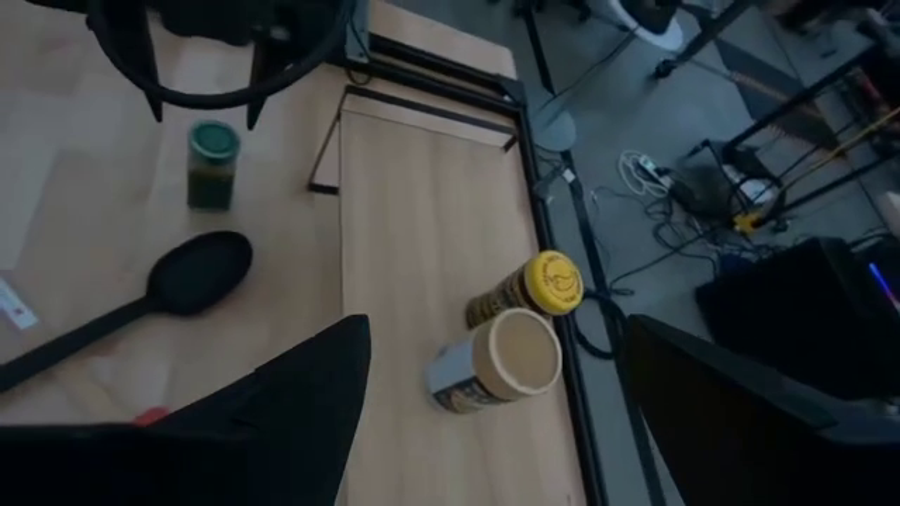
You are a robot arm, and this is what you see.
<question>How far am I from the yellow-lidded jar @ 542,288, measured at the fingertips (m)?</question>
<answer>Approximately 0.240m.</answer>
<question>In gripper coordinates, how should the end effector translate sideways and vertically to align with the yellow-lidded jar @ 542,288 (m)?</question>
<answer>0.055m to the right / 0.088m down.</answer>
